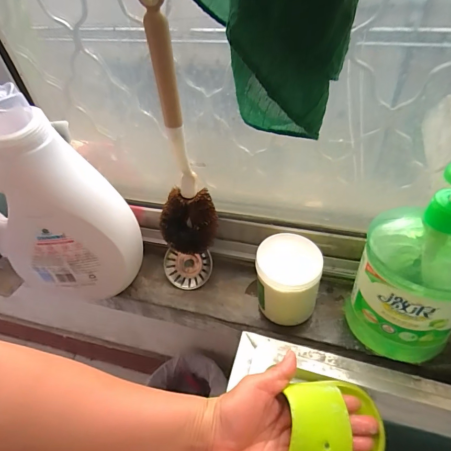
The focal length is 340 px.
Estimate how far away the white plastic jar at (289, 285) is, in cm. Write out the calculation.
Endpoints: (288, 233), (288, 326)
Real span ≈ 12.6 cm
Apparent span = 326 − 233 = 93 px
Distance = focal length × real span / apparent span = 340 × 12.6 / 93 = 46.1 cm
